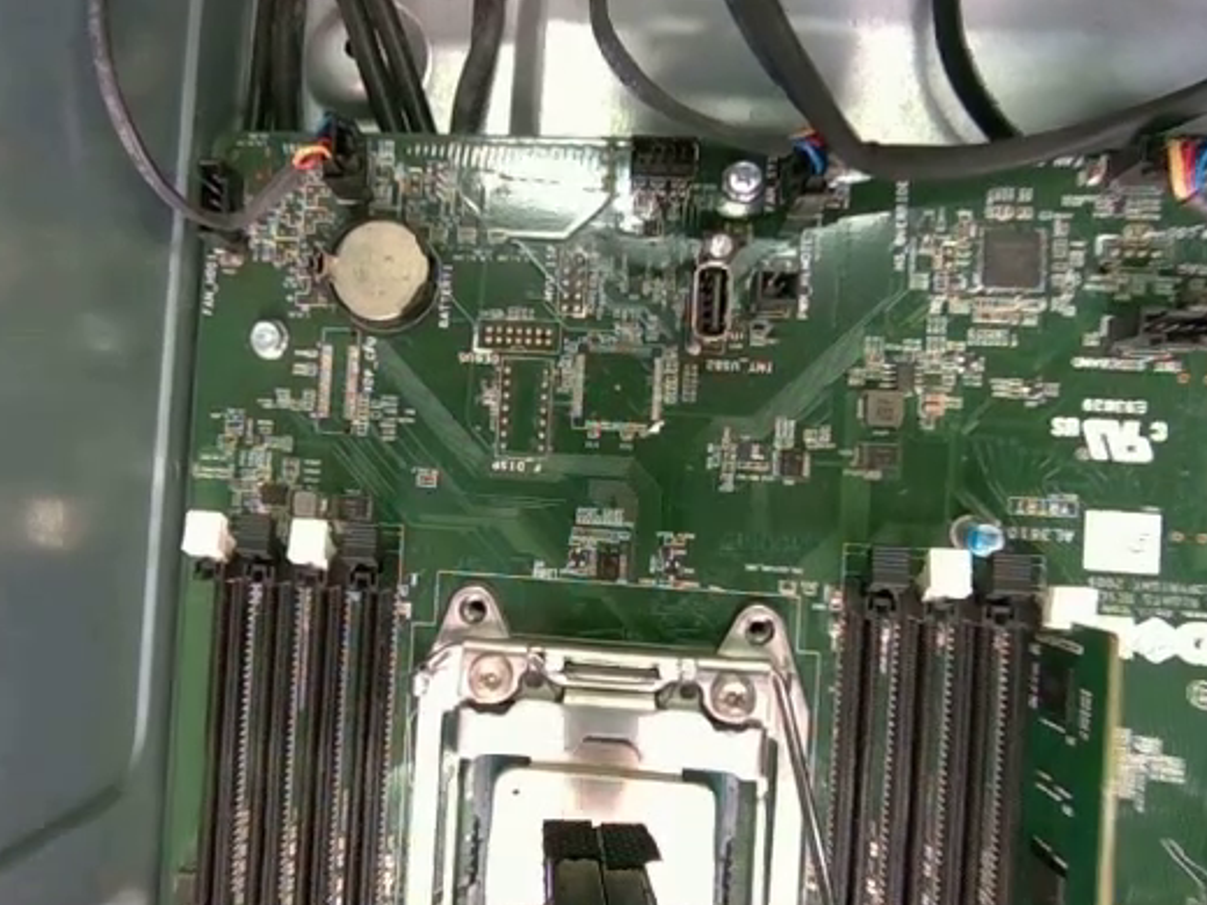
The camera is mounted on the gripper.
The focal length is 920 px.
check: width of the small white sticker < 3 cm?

Yes.

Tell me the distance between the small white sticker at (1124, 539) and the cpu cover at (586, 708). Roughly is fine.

11 cm.

